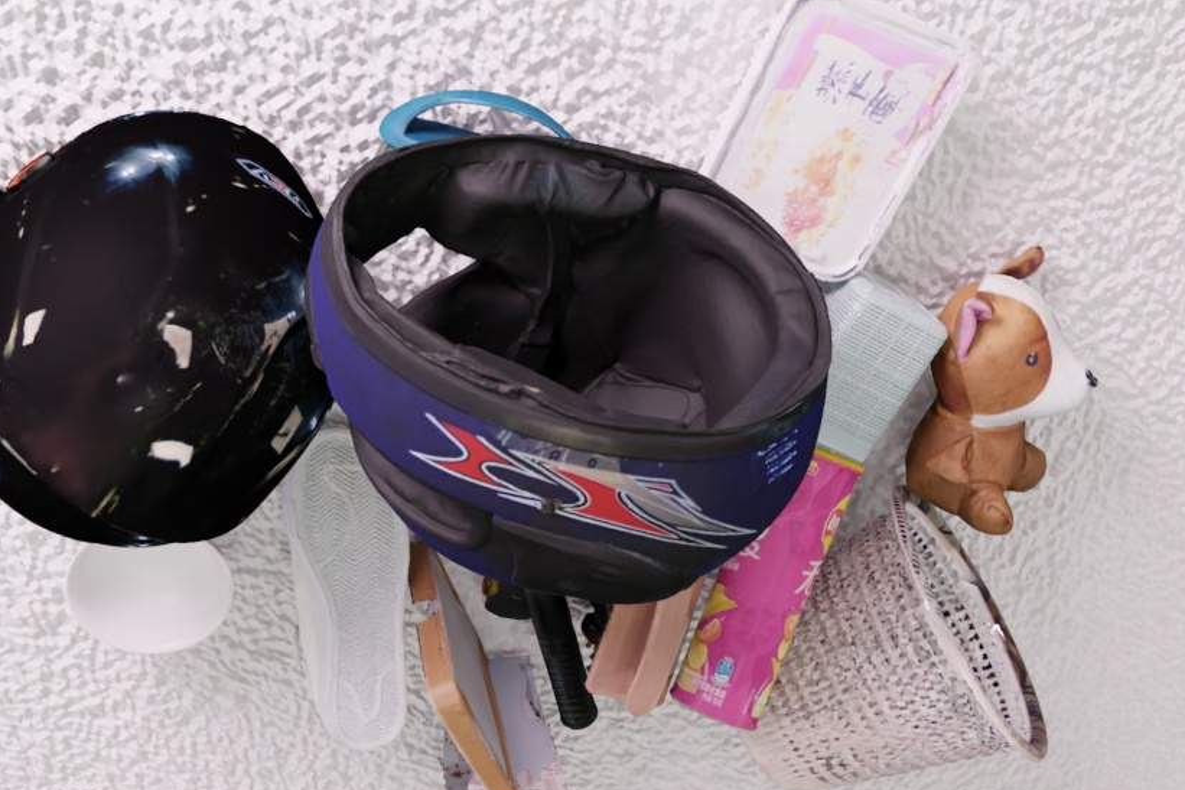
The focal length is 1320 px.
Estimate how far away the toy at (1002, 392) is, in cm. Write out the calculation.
Opposite edges: (1043, 248), (906, 488)
Physical span ~ 20.0 cm
Span in the image = sqrt((1043 - 906)**2 + (488 - 248)**2) = 276 px
Distance = focal length * physical span / span in the image = 1320 * 20.0 / 276 = 95.7 cm
